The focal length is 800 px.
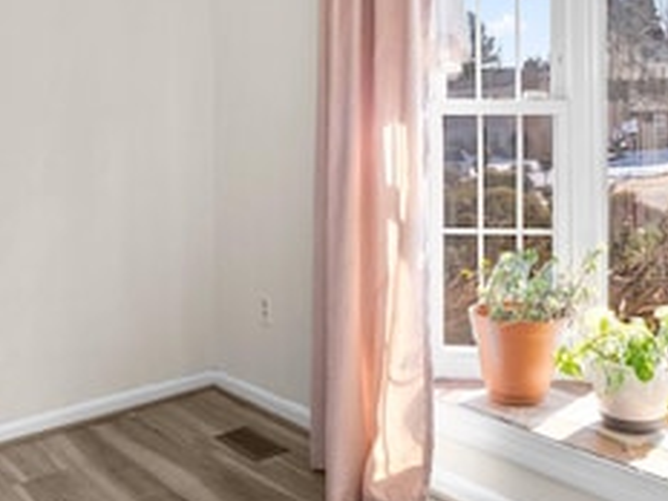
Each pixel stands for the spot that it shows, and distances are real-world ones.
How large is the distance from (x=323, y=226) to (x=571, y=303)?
0.80 meters

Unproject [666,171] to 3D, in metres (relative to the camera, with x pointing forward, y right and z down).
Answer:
(2.32, 1.00, -0.24)

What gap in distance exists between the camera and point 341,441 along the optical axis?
244 cm

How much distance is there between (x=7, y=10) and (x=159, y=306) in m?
1.28

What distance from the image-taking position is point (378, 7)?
2.24 m

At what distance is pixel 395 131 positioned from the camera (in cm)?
226

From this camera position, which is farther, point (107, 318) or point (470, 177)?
point (107, 318)

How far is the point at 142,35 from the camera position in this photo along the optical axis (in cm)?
318

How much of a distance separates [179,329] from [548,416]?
1.68 m

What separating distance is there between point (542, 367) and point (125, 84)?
1.91 meters

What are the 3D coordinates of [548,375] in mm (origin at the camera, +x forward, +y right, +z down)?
(2428, 647, 359)

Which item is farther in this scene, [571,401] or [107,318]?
[107,318]

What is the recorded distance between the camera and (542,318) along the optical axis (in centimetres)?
239

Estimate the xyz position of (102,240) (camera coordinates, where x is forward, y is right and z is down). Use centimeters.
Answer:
(322, -88, -6)

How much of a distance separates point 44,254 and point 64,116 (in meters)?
0.51

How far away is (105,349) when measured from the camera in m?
3.30

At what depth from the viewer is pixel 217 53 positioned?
335cm

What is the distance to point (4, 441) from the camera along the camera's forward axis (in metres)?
3.08

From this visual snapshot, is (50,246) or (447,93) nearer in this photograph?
(447,93)

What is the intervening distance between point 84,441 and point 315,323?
991 millimetres

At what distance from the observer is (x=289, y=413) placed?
3144mm
